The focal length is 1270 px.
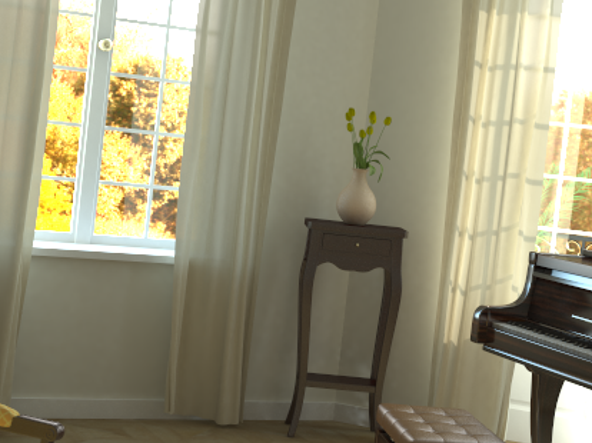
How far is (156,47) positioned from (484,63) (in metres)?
1.75

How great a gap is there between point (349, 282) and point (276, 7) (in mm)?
1580

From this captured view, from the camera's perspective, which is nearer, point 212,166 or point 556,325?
point 556,325

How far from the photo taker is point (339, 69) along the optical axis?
6899 millimetres

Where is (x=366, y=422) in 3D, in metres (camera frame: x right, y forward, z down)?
(0.39, 7.00, 1.10)

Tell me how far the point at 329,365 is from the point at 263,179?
45.2 inches

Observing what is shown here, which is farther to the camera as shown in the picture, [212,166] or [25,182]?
[212,166]

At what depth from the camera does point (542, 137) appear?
6449mm

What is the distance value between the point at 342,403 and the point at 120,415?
49.3 inches

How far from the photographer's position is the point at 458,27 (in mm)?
6786

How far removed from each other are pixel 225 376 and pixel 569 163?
2194 mm

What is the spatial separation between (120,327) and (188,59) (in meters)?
1.50

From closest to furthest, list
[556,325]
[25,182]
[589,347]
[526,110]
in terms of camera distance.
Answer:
[589,347] < [556,325] < [25,182] < [526,110]

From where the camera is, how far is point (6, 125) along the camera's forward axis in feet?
19.7

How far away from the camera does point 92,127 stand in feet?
22.0

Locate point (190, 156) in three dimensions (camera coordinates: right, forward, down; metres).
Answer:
(-0.53, 6.43, -0.33)

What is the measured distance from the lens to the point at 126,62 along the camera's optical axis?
6.76 m

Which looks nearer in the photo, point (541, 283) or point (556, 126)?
point (541, 283)

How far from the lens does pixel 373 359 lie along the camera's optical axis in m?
6.83

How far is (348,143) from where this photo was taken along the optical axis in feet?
22.9

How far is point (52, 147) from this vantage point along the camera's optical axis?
262 inches

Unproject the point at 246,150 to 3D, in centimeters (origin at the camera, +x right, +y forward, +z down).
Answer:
(-25, 650, -36)

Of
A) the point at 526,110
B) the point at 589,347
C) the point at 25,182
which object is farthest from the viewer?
the point at 526,110
